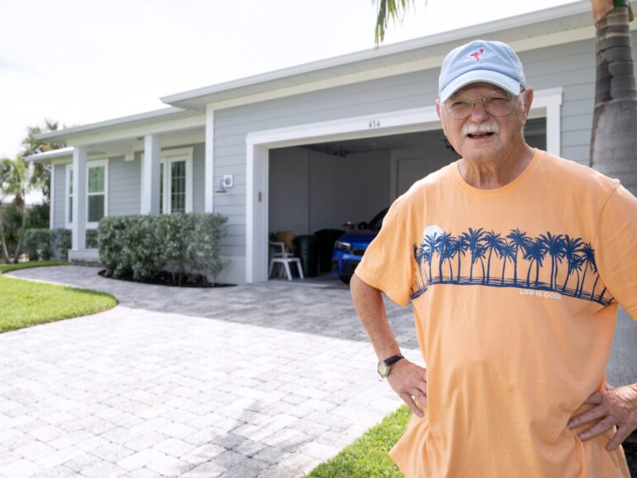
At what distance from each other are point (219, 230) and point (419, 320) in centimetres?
901

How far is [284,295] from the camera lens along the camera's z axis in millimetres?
8747

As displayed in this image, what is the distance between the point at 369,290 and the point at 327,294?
7.26 m

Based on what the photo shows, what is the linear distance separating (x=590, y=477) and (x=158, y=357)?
4425 mm

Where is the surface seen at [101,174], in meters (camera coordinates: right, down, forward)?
(-6.68, -1.99, 16.08)

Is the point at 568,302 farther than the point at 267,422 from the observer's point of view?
No

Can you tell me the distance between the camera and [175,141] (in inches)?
537

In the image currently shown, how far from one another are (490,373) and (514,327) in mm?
129

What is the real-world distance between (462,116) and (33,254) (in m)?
18.3

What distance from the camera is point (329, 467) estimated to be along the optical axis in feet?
8.81

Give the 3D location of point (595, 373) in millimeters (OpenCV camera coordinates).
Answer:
(684, 332, 1243)

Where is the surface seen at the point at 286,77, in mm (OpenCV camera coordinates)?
(-551, -2807, 8973)

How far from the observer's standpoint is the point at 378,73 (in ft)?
27.4

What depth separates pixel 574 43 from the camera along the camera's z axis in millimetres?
6613

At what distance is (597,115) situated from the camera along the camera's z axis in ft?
9.72

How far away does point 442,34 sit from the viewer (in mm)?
7067

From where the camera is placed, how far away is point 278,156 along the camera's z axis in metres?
12.9

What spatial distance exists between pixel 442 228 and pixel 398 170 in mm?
15436

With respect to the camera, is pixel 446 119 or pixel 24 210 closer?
pixel 446 119

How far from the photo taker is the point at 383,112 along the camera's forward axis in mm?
8410

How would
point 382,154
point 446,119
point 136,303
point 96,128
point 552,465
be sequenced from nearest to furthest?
point 552,465, point 446,119, point 136,303, point 96,128, point 382,154

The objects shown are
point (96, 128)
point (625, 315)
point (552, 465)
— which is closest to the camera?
point (552, 465)

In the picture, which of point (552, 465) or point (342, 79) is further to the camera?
point (342, 79)
